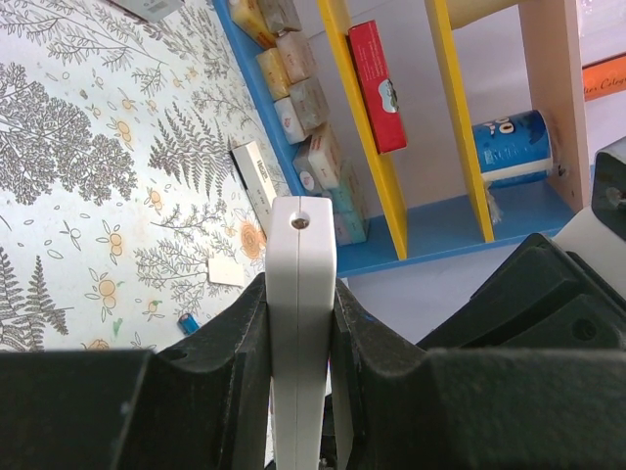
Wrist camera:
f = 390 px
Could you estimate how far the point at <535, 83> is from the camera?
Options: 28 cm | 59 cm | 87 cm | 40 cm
59 cm
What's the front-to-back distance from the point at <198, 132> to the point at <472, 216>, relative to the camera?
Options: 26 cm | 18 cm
26 cm
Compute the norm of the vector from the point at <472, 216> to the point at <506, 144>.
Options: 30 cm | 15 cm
15 cm
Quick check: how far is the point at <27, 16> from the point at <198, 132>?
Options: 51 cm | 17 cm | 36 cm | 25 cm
17 cm
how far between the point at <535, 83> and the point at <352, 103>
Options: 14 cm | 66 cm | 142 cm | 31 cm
31 cm
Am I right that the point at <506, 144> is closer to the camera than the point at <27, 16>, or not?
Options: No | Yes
No
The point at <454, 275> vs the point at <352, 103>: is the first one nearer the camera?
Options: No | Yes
No
